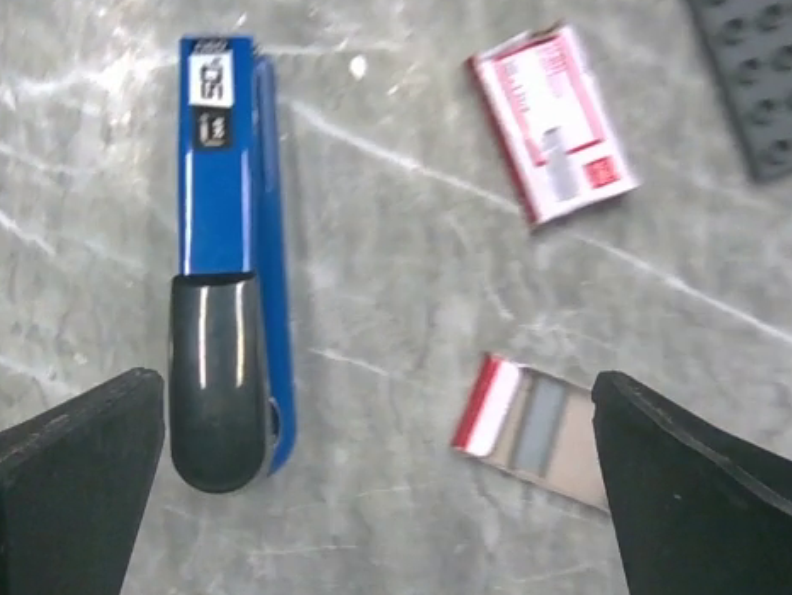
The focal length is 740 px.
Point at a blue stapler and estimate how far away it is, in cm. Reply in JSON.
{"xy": [231, 361], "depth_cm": 21.2}
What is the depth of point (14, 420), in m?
0.263
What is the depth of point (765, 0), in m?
0.276
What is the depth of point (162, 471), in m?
0.267
